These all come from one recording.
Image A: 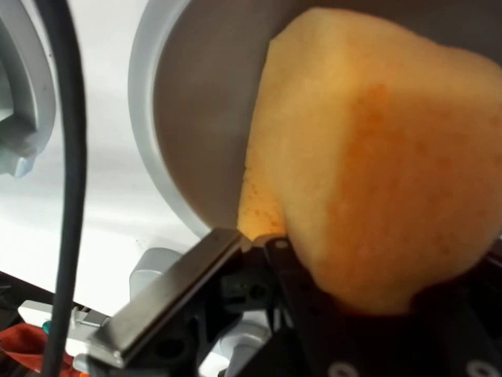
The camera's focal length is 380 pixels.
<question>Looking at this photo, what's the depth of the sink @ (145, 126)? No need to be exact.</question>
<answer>7 inches</answer>
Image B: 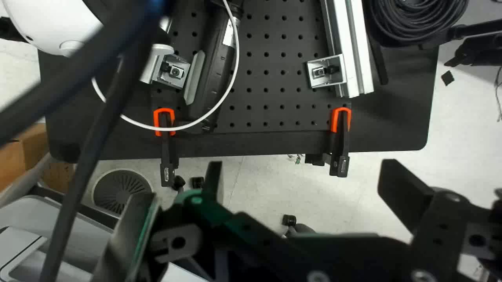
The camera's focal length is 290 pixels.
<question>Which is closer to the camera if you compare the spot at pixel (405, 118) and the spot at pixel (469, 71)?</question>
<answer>The spot at pixel (405, 118)</answer>
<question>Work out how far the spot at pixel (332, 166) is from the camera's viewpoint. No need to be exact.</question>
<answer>17 inches</answer>
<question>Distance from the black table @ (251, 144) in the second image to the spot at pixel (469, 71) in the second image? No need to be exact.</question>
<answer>57 inches</answer>
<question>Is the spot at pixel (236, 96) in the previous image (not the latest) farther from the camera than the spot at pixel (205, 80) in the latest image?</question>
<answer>No</answer>
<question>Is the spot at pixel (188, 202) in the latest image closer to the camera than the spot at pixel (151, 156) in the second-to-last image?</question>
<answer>Yes</answer>
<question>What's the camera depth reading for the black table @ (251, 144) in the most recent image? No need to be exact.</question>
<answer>18 inches</answer>
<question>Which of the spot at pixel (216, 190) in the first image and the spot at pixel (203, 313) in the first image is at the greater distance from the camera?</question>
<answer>The spot at pixel (216, 190) in the first image</answer>
